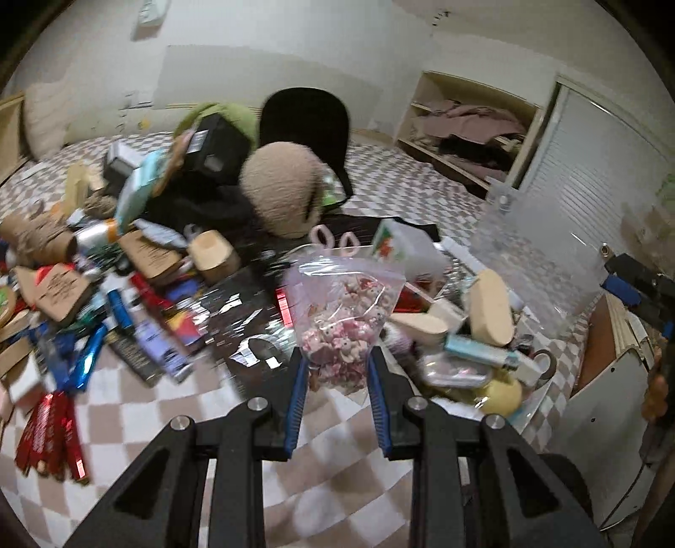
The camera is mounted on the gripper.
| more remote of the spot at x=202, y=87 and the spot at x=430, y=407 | The spot at x=202, y=87. |
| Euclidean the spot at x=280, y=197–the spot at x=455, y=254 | 9.8 inches. |
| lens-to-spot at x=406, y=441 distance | 2.6 inches. |
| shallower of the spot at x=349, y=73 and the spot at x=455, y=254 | The spot at x=455, y=254. |
